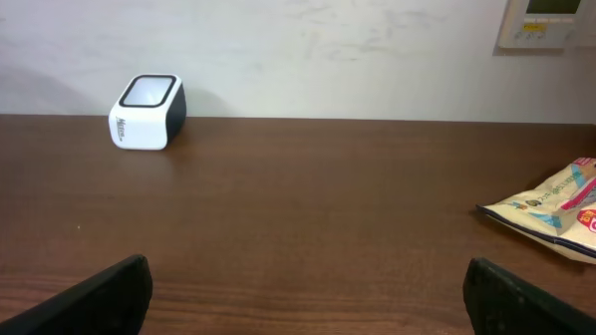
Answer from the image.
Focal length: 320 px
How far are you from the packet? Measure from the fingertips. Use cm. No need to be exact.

~37 centimeters

